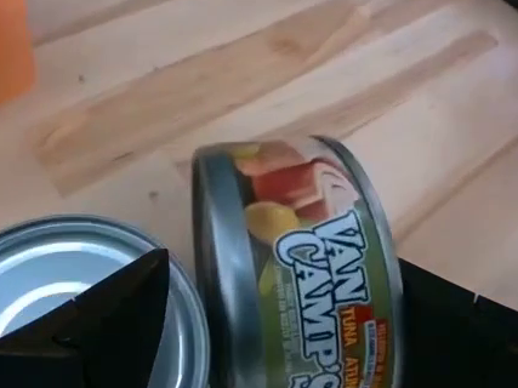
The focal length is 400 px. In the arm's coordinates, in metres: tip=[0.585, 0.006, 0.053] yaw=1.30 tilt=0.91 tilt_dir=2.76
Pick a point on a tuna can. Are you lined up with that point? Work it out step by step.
Tuna can: at (303, 272)
Going straight down, the gripper lands at: (273, 271)
Gap right in the picture ≈ -0.002 m
Gap up in the picture ≈ -0.012 m
Picture right, in the arm's axes = (cos(yaw), sin(yaw)) = (cos(1.30), sin(1.30)) = (0.267, 0.964)
Picture up, in the arm's axes = (-sin(yaw), cos(yaw)) = (-0.964, 0.267)
Move = gap right * picture right + gap up * picture up = -0.002 * (0.267, 0.964) + (-0.012) * (-0.964, 0.267) = (0.011, -0.005) m
Goal = tip + move = (0.585, 0.006) + (0.011, -0.005) = (0.596, 0.001) m
Length of the move = sqrt(0.011^2 + (-0.005)^2) = 0.012 m
Lined up (within 0.02 m)? 0.012 < 0.02, so yes
